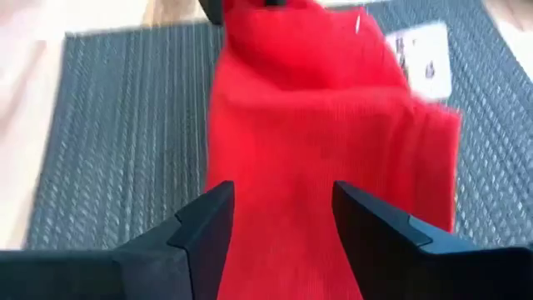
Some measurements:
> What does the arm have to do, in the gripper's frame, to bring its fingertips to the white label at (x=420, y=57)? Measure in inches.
right by 5 inches, up by 2 inches, forward by 5 inches
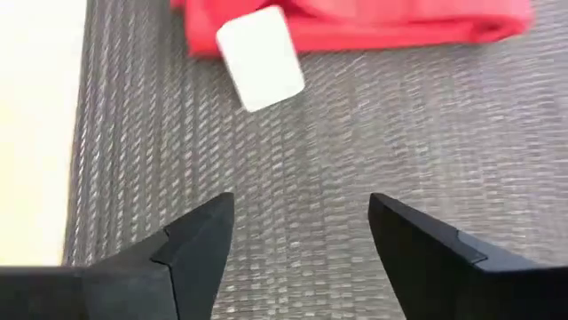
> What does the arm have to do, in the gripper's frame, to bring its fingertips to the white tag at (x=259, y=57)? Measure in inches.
left by 1 inch, up by 2 inches, forward by 4 inches
